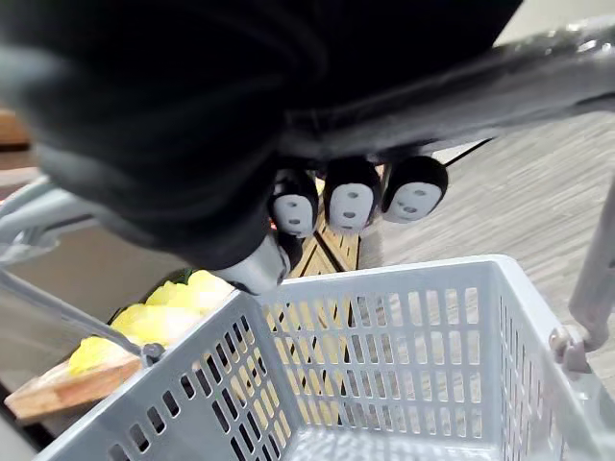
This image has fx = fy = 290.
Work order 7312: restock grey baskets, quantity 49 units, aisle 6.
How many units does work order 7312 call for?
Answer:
Work order 7312 calls for 49 units.
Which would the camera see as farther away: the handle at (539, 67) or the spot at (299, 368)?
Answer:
the spot at (299, 368)
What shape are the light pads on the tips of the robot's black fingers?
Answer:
Rounded ovals
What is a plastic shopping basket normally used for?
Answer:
It is normally used for carrying items while shopping.
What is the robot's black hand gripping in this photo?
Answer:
A grey basket handle
